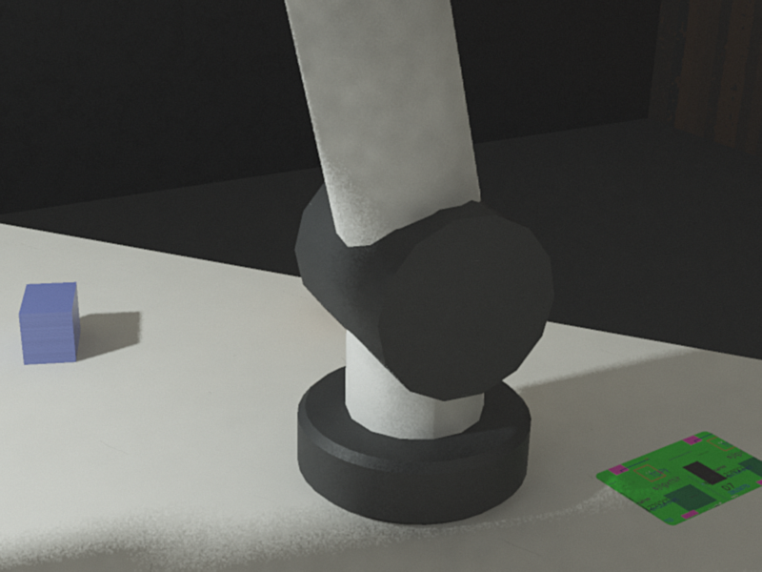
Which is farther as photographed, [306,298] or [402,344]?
[306,298]

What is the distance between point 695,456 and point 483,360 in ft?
0.510

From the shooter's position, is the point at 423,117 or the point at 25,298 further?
the point at 25,298

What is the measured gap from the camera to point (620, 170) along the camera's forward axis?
3.683 m

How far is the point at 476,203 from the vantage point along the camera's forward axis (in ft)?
1.769

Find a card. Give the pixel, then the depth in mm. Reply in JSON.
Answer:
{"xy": [686, 477], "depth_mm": 615}

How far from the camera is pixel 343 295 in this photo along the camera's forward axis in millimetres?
552

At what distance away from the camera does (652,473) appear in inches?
24.31

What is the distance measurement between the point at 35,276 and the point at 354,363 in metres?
0.350

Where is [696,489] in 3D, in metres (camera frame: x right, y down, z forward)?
(0.161, 0.103, 0.604)

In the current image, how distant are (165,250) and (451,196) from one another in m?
2.508

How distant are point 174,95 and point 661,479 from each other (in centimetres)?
286.9

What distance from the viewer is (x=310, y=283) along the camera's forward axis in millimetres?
597

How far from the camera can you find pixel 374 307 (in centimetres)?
52.4

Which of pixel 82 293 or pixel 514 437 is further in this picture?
pixel 82 293

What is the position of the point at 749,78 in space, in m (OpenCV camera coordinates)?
(1.187, -0.668, 3.828)

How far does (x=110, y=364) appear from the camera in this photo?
0.718m

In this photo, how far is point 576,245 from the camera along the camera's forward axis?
120.96 inches
